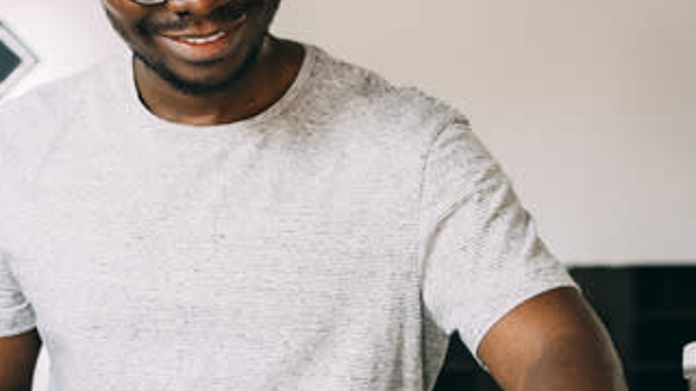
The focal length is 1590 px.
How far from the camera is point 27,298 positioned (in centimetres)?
127

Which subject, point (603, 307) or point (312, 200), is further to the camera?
point (603, 307)

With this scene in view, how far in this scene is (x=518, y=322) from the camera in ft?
3.65

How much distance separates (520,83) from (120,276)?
266 cm

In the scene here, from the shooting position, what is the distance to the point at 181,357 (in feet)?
3.87

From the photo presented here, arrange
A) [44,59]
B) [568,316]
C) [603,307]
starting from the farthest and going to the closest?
[603,307] → [44,59] → [568,316]

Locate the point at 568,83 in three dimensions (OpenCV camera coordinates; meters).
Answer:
(0.52, -0.27, 3.77)

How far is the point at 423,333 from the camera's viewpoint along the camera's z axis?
1219 millimetres

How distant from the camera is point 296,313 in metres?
1.17

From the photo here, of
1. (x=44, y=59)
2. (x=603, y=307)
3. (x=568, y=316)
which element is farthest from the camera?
(x=603, y=307)

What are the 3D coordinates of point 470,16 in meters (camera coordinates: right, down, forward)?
(0.29, -0.43, 3.81)

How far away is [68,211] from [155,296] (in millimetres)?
104

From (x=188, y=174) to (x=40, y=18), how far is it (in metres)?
1.95

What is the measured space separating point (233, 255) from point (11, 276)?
0.21 metres

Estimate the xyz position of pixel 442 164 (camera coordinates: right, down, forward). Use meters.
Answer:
(0.07, -0.02, 1.19)

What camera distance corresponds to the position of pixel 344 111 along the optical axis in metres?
1.24

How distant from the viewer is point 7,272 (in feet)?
4.19

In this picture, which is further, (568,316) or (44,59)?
(44,59)

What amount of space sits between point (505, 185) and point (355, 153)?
0.12 m

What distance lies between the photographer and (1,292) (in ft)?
4.21

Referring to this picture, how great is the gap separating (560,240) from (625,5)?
579mm

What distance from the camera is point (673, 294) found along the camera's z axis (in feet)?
12.3

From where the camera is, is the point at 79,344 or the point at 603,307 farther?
the point at 603,307
